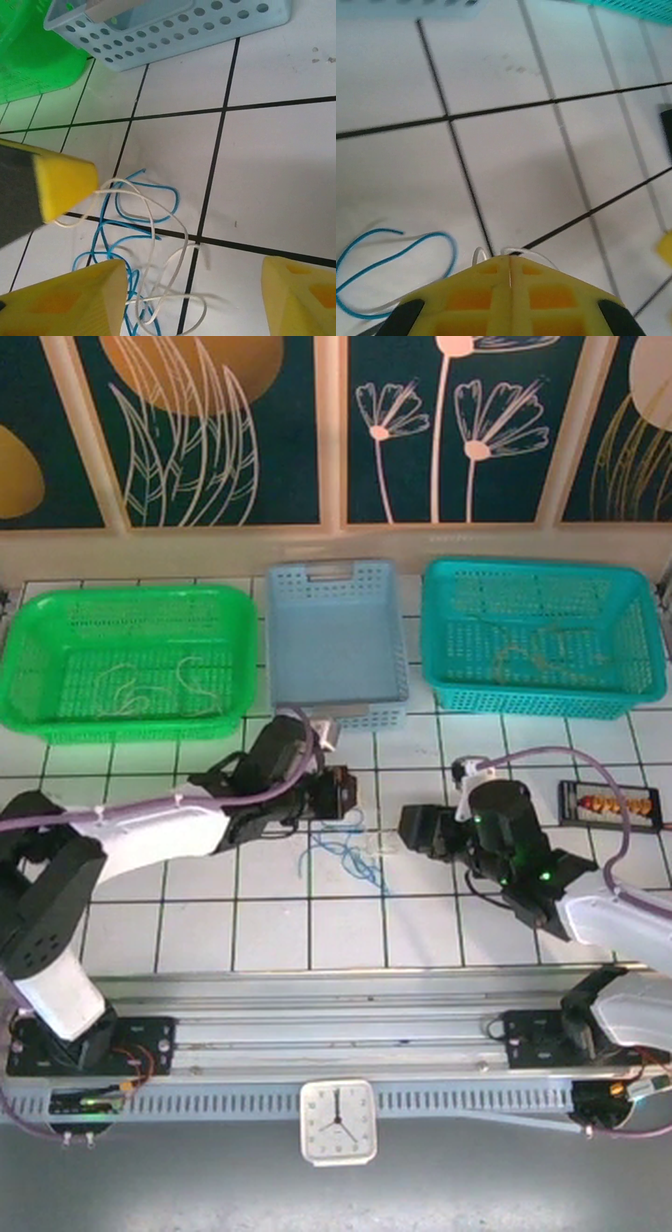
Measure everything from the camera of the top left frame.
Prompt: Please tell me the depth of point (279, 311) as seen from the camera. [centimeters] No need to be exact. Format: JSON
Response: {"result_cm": 7}

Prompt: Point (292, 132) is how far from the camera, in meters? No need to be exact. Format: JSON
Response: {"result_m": 0.17}

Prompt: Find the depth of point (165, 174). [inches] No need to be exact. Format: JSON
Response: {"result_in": 9}

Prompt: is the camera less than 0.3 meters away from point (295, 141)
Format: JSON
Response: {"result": true}

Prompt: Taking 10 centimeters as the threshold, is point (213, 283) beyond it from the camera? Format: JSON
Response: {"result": true}

